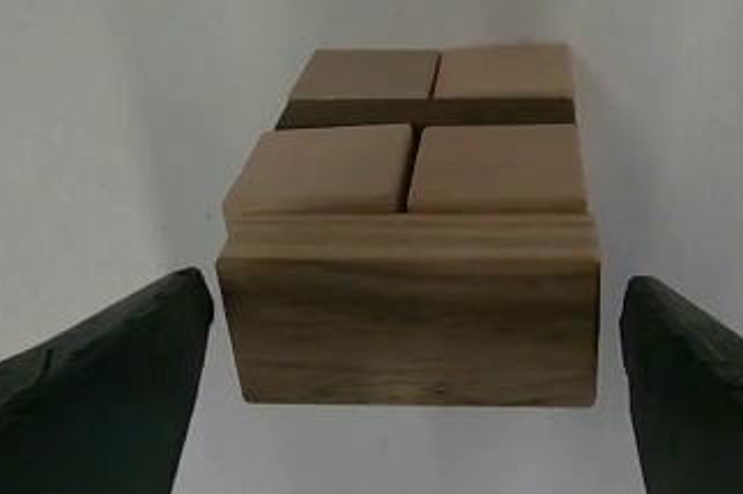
end effector lateral offset to the tower @ column 408, row 175: left 0.1 centimeters
forward reach from fingertips to the tower @ column 408, row 175: 2.2 centimeters
